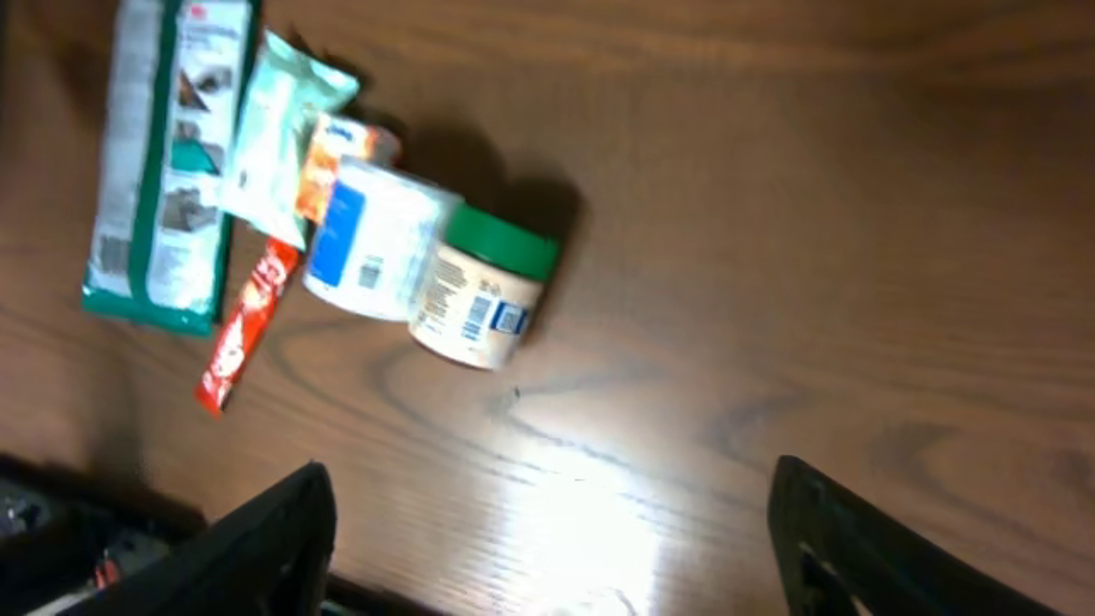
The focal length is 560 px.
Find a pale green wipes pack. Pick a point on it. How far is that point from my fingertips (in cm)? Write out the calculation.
Where the fingertips would meet: at (541, 509), depth ~ 9.5 cm
Pale green wipes pack: at (298, 88), depth ~ 37.9 cm
Forward = object depth - fingertip depth = 37.9 - 9.5 = 28.4 cm
Right of the fingertips ~ -16.7 cm
Down from the fingertips ~ -18.4 cm
Total distance = sqrt(forward**2 + right**2 + down**2) = sqrt(28.4**2 + (-16.7)**2 + (-18.4)**2) = 37.7 cm
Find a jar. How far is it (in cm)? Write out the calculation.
Location: (491, 264)
Edges: (451, 359), (510, 224)
Span in pixels = sqrt((510 - 451)**2 + (359 - 224)**2) = 147 px
Real span ~ 8.1 cm
Depth = focal length * real span / span in pixels = 560 * 8.1 / 147 = 30.9 cm
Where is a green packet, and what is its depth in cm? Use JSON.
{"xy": [183, 40], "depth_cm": 42.5}
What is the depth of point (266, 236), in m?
0.425
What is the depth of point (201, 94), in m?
0.424
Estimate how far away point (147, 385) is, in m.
0.468
